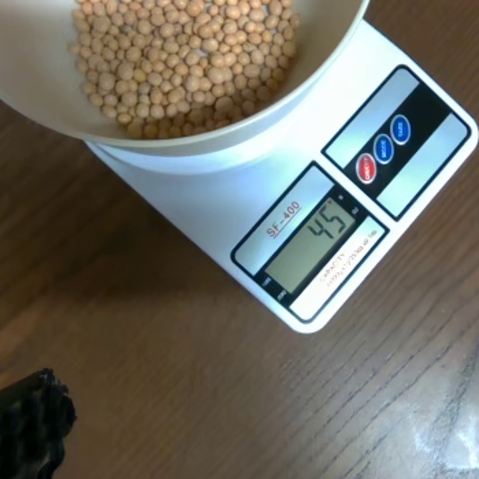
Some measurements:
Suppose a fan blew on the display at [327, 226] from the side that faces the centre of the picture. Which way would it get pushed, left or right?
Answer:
Right.
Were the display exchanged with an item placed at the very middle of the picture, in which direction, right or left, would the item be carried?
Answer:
Right.
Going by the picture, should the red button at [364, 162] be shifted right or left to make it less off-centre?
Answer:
Left.
